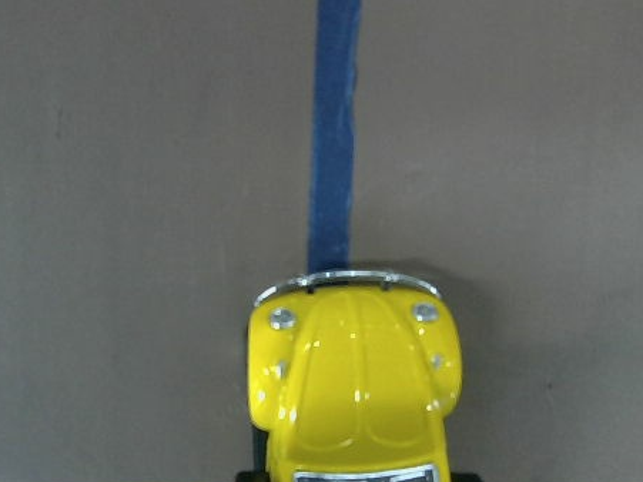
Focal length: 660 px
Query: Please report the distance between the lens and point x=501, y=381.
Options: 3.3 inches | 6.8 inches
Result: 6.8 inches
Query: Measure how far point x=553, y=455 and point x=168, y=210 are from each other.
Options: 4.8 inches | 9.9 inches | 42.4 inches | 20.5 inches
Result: 4.8 inches
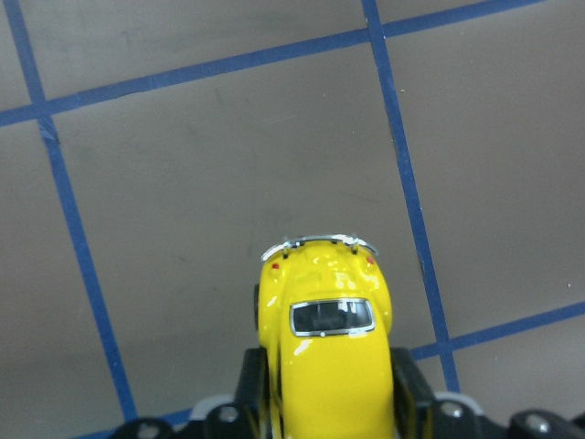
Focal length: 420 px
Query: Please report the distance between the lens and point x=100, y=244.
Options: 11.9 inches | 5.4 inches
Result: 11.9 inches
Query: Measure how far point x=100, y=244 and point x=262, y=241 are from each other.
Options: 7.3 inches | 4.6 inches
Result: 4.6 inches
